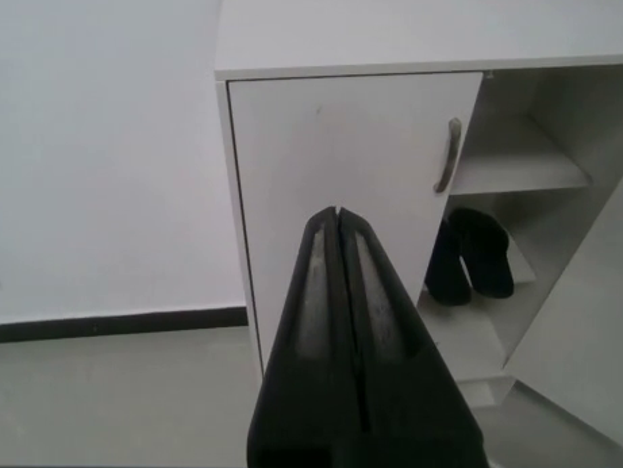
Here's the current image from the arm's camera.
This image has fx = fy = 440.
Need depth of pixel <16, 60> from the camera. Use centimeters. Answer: The depth is 68.7cm.
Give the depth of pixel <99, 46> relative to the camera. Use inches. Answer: 27.1in from the camera.
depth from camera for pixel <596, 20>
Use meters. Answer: Close to 0.532m.
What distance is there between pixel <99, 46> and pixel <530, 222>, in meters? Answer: My estimate is 0.822m.
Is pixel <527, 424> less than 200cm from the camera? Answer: Yes
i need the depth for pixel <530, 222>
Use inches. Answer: 34.3in, roughly.
